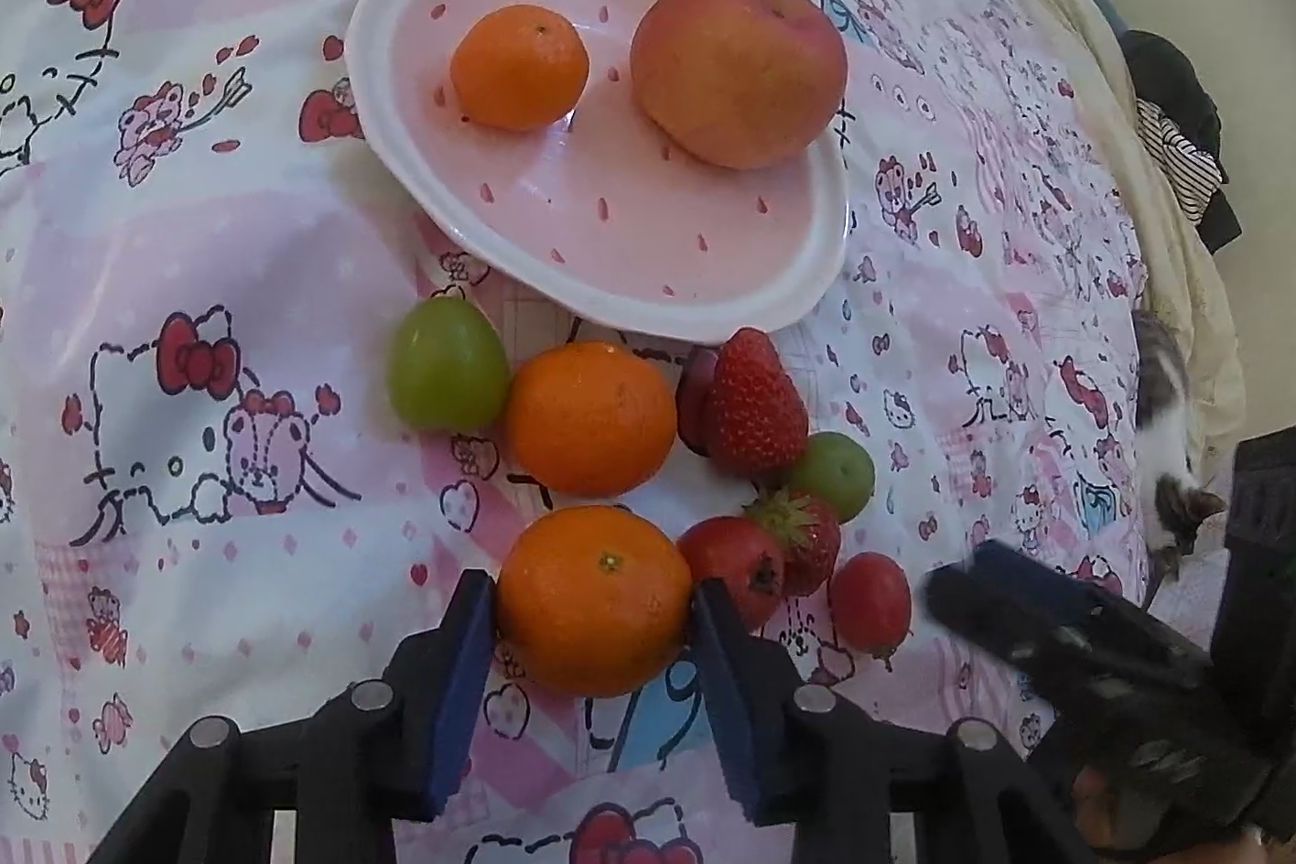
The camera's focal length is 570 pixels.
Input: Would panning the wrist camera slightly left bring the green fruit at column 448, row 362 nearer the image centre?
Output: yes
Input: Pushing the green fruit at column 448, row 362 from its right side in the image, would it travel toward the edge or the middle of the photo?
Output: the edge
